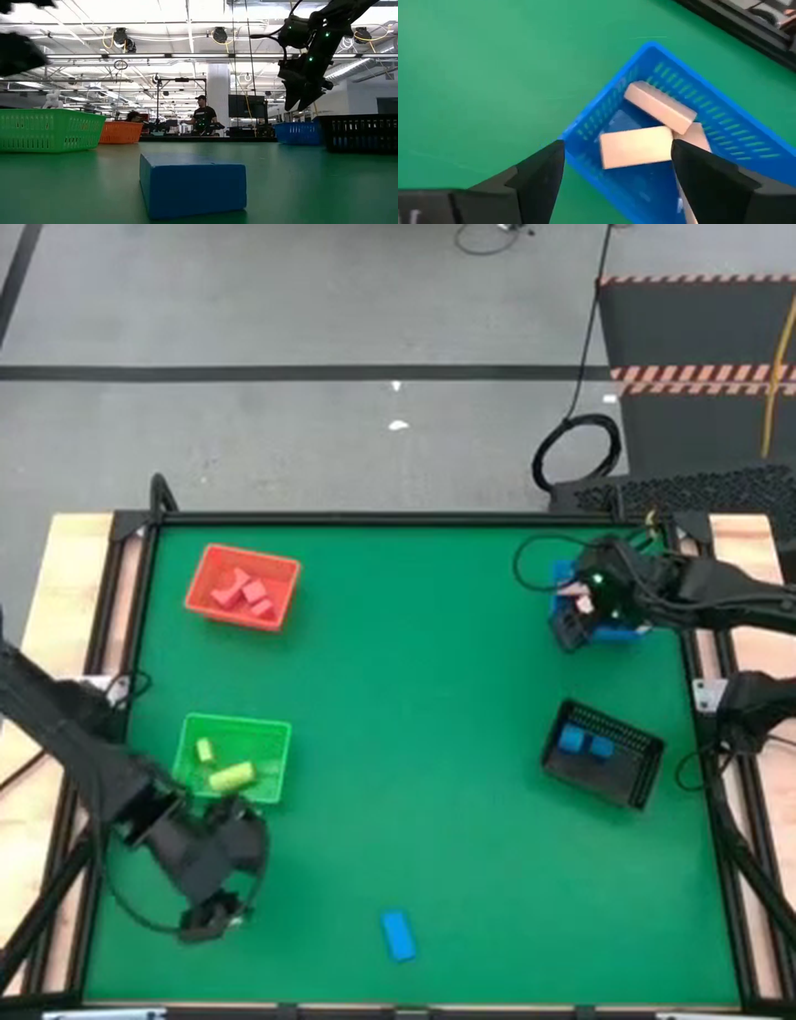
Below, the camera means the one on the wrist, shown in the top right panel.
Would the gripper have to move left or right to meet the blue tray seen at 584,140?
left
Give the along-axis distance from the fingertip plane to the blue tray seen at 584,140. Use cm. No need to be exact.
5 centimetres
